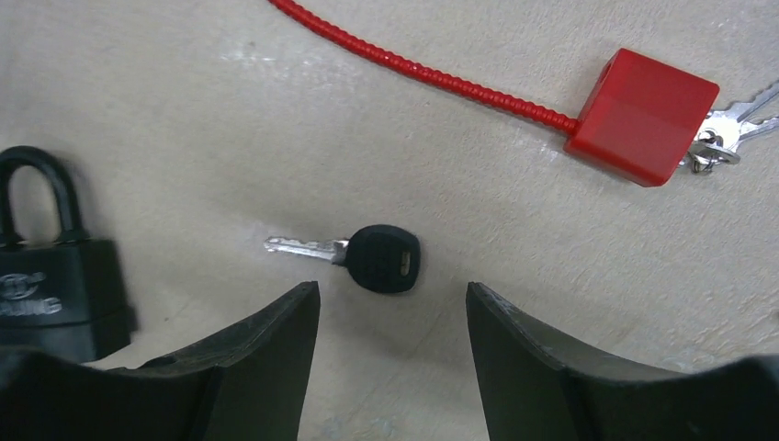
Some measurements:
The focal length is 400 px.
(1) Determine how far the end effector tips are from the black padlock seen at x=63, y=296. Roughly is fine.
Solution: 13 centimetres.
